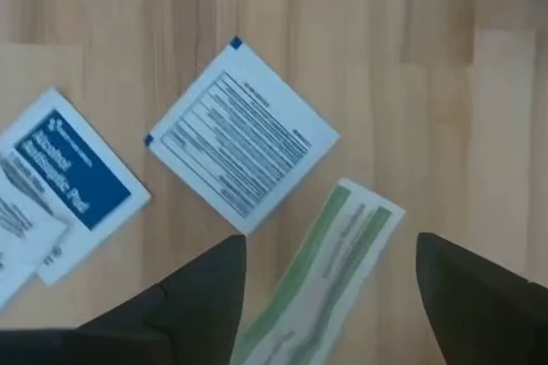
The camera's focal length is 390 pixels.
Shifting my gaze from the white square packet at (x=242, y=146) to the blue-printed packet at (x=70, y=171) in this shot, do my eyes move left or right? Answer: Left.
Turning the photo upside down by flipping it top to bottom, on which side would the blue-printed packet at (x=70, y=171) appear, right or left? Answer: Left.
